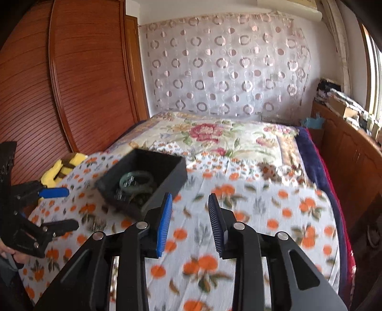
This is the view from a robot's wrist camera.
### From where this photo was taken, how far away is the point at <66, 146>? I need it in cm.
Estimated at 70.1 centimeters.

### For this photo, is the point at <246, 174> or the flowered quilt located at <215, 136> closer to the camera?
Looks like the point at <246, 174>.

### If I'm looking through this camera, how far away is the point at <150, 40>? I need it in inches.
It's 61.9 inches away.

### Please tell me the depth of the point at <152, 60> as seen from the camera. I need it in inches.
Somewhere near 69.6 inches.

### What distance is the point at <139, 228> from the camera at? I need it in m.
Close to 0.072 meters.

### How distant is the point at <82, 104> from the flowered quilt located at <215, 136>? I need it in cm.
That's roughly 96.8 centimeters.

